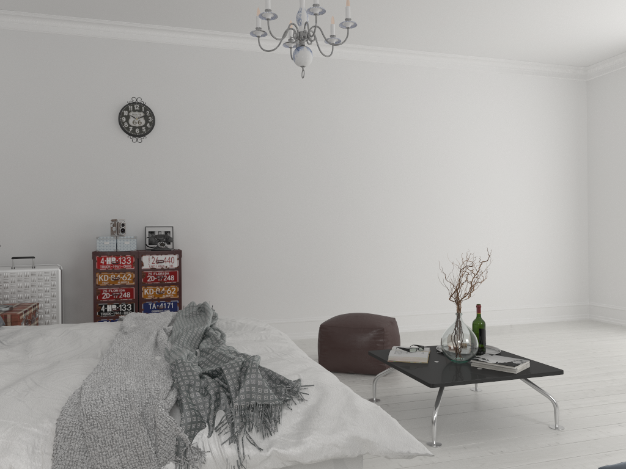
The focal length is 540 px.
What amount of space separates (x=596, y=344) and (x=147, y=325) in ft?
13.7

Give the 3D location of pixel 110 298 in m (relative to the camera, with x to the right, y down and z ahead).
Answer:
(-1.77, 0.56, 4.73)

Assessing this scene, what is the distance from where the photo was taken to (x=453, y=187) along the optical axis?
6.04m

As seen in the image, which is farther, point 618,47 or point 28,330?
point 618,47

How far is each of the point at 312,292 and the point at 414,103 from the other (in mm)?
2341

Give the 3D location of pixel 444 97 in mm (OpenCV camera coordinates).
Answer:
(1454, -1521, 6009)

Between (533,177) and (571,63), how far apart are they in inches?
54.8

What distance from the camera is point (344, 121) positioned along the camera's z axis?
5.67 metres

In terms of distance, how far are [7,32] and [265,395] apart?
452 centimetres

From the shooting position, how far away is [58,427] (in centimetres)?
161

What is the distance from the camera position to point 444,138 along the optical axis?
601 centimetres

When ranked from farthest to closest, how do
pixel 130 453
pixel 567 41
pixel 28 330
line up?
1. pixel 567 41
2. pixel 28 330
3. pixel 130 453

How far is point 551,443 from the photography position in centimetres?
273

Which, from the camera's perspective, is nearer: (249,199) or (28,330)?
(28,330)

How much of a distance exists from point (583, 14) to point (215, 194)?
12.4 feet

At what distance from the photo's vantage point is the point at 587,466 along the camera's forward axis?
8.05ft

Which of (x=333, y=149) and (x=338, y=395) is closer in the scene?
(x=338, y=395)

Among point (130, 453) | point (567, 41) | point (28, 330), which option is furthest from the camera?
point (567, 41)

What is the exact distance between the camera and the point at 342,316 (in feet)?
14.2

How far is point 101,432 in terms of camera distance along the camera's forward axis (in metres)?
1.64

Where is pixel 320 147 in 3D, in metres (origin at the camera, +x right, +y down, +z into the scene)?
(0.08, -0.90, 5.59)

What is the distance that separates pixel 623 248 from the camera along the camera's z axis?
6.09m

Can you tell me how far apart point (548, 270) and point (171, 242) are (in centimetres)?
433
